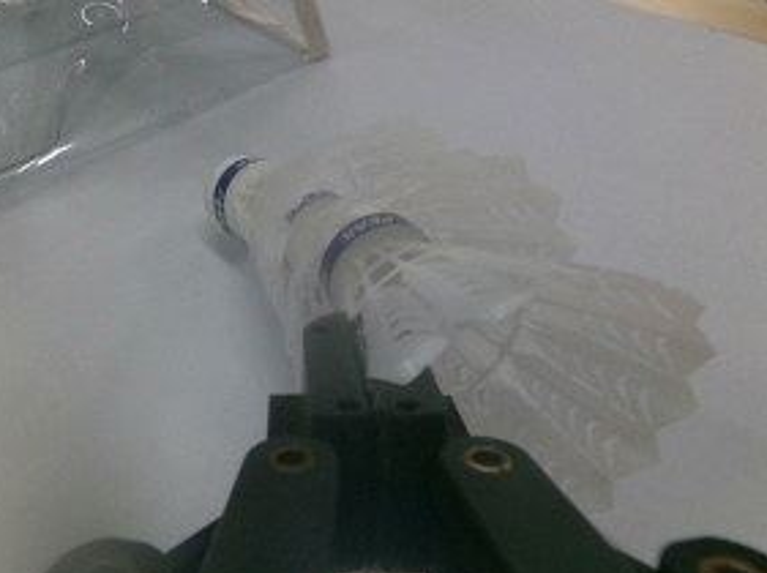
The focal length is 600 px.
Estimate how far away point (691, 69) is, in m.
0.246
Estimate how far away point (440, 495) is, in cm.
7.0
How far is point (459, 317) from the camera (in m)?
0.112
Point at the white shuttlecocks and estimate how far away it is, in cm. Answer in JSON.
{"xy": [432, 274], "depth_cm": 11.6}
